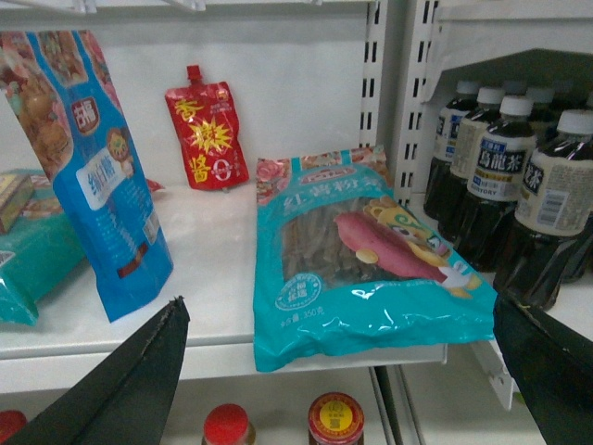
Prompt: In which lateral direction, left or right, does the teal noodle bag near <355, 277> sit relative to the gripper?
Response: Right

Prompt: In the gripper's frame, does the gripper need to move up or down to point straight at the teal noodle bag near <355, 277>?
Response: Down

